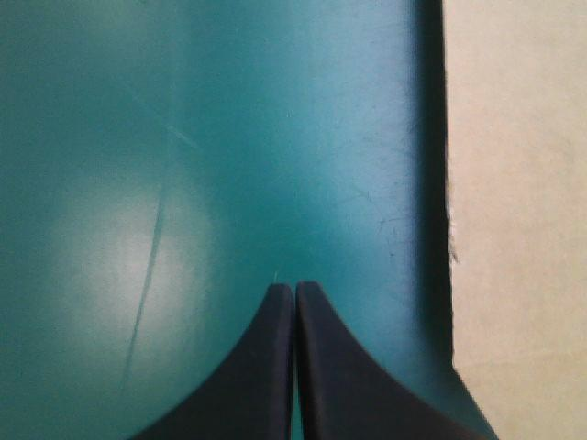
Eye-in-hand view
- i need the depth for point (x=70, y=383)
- I'd estimate 261 millimetres.
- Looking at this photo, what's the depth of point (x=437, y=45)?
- 249 millimetres.
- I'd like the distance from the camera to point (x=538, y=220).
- Estimated at 241 millimetres.
